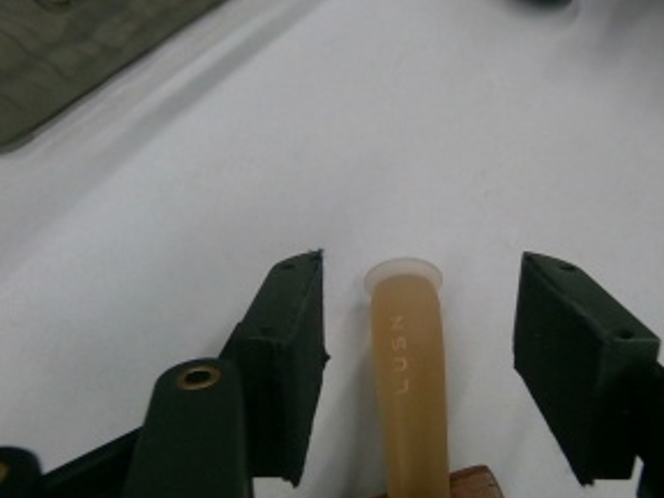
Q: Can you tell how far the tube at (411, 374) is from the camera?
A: 113 mm
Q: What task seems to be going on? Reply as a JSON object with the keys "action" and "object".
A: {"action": "lining up to grasp", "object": "tan tube-like object"}
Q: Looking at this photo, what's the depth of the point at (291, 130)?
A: 180 mm
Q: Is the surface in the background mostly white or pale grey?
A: Yes, it is
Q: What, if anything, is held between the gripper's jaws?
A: Nothing; the jaws are open
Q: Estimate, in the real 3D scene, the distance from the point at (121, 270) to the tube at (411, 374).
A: 86 mm
